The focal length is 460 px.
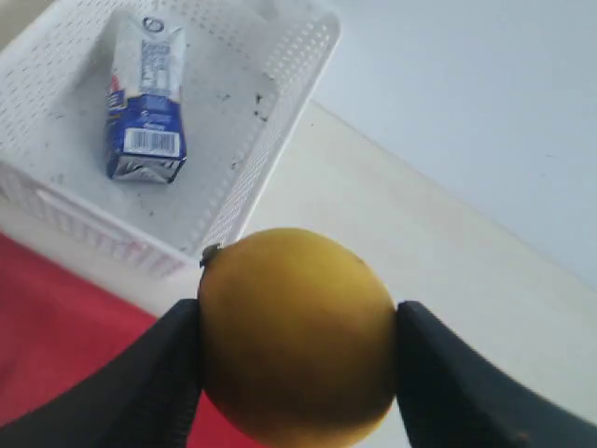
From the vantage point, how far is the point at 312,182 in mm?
388

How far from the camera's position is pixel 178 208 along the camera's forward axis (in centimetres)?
32.7

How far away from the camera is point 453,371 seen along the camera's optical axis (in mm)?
83

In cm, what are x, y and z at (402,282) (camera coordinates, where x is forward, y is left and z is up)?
(39.2, -9.0, -6.5)

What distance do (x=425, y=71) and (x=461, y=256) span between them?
0.181 metres

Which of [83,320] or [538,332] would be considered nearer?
[83,320]

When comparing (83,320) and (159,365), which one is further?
(83,320)

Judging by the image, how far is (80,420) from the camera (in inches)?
2.69

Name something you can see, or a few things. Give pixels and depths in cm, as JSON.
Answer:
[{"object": "milk carton", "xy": [144, 98], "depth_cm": 29.1}, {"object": "yellow lemon", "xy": [297, 333], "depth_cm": 9.7}, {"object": "lattice basket", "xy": [242, 140], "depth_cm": 36.7}]

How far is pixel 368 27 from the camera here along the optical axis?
334 millimetres

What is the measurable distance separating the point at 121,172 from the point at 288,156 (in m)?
0.139

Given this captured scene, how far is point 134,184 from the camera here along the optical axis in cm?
31.9

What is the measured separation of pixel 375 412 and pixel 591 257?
46.0 centimetres

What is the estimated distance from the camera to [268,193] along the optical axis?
1.202ft

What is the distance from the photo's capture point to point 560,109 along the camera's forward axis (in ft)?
1.074

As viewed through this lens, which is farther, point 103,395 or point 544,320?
point 544,320

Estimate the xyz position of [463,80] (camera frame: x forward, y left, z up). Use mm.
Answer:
(338, -122, 91)

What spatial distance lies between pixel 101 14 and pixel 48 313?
18.3 cm
